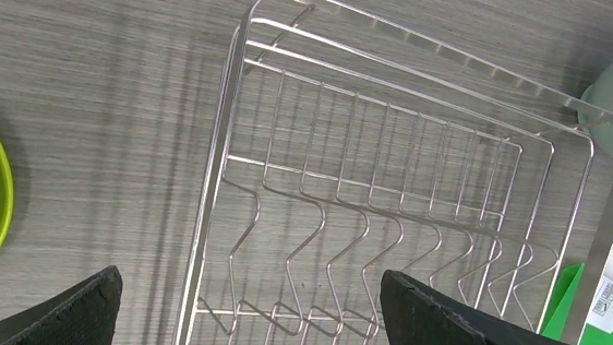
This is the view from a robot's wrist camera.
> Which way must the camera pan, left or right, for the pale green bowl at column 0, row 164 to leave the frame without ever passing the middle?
right
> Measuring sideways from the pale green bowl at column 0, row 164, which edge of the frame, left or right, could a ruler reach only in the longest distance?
right
